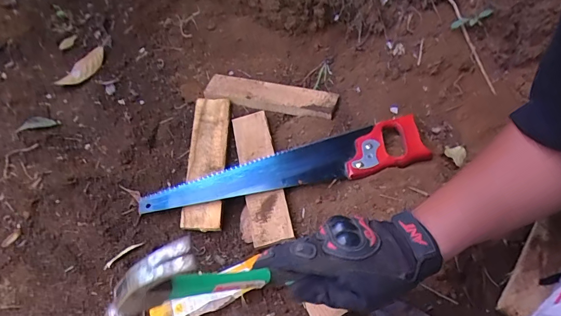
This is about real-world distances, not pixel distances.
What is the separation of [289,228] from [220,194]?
0.124 meters

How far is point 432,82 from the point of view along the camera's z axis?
2.138 feet

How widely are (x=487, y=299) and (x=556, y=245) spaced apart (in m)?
0.113

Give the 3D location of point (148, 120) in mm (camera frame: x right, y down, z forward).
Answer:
(-257, -73, 725)

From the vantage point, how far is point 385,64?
2.218 ft

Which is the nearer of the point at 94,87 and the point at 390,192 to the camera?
the point at 390,192

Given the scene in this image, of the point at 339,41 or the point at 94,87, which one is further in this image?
the point at 94,87

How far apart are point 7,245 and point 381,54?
2.290ft

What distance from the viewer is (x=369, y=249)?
345 mm

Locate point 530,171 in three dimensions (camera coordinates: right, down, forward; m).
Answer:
(0.266, 0.015, 0.395)

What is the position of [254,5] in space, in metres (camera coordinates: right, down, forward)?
(-0.055, -0.317, 0.777)

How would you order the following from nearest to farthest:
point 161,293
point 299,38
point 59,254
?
1. point 161,293
2. point 59,254
3. point 299,38

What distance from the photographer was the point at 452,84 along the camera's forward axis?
2.105ft

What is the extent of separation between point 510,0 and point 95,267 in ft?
2.536

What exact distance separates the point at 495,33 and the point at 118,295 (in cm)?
67.4

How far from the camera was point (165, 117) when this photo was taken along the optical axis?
72.2cm

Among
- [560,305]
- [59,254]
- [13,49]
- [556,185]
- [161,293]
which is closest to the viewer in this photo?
[161,293]

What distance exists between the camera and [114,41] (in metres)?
0.885

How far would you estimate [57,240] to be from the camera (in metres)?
0.586

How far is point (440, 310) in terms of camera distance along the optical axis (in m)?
0.464

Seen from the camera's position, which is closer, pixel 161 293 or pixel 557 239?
pixel 161 293

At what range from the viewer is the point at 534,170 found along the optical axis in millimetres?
395

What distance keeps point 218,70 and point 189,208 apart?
0.318m
